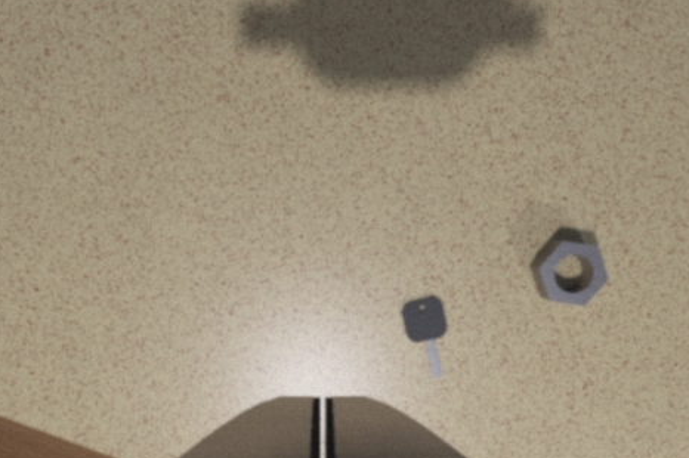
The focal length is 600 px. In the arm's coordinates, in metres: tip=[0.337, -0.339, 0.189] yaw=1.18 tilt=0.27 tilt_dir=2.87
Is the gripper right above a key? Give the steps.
Key: pixel (426, 327)
Going straight down, the gripper lands at: (335, 285)
Offset right in the picture: about 0.062 m
Offset up in the picture: about -0.027 m
Picture right, in the arm's axes = (cos(yaw), sin(yaw)) = (cos(1.18), sin(1.18)) = (0.381, 0.925)
Picture up, in the arm's axes = (-sin(yaw), cos(yaw)) = (-0.925, 0.381)
Move = offset right * picture right + offset up * picture up = 0.062 * (0.381, 0.925) + (-0.027) * (-0.925, 0.381) = (0.049, 0.047) m
New position = tip + move = (0.337, -0.339) + (0.049, 0.047) = (0.386, -0.292) m
Distance to move = sqrt(0.049^2 + 0.047^2) = 0.068 m
Lined up (within 0.02 m)? 0.068 >= 0.02, so no
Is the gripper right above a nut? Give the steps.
Nut: pixel (581, 285)
Going straight down, the gripper lands at: (335, 285)
Offset right in the picture: about 0.160 m
Offset up in the picture: about 0.003 m
Picture right, in the arm's axes = (cos(yaw), sin(yaw)) = (cos(1.18), sin(1.18)) = (0.381, 0.925)
Picture up, in the arm's axes = (-sin(yaw), cos(yaw)) = (-0.925, 0.381)
Move = offset right * picture right + offset up * picture up = 0.160 * (0.381, 0.925) + 0.003 * (-0.925, 0.381) = (0.058, 0.149) m
New position = tip + move = (0.337, -0.339) + (0.058, 0.149) = (0.395, -0.190) m
Distance to move = sqrt(0.058^2 + 0.149^2) = 0.160 m
Lined up (within 0.02 m)? 0.160 >= 0.02, so no
